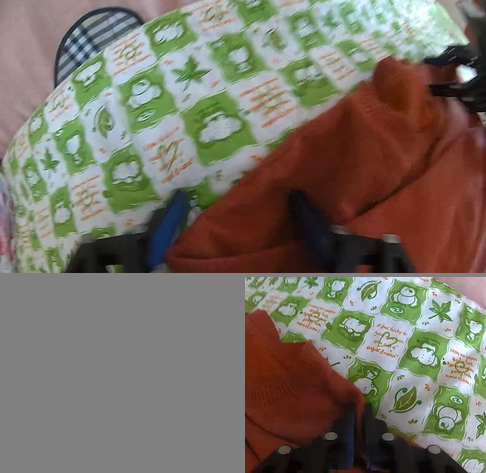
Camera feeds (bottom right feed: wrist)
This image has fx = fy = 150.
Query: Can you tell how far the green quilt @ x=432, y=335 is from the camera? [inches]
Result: 5
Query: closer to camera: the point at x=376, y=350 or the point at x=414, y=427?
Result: point at x=414, y=427
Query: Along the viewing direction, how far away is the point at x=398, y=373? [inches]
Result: 5
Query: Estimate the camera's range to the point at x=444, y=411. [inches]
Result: 5
